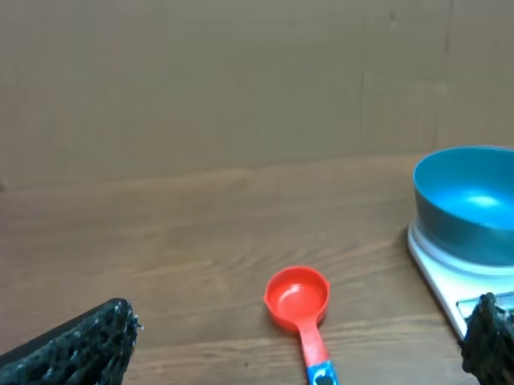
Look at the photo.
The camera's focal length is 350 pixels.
Is the gripper to the left of the blue bowl at (504,203) in the image? Answer yes or no.
Yes.
How far apart sideways are the gripper tips and the red measuring scoop at (296,297), and in what direction, in mm? Count left as positive.
10
How far is the blue bowl at (504,203) from me, looking through this camera, in mm?
429
Would moving the gripper 340 millimeters in its pointing direction leave it still before the red measuring scoop at (296,297)? Answer yes or no.
No.
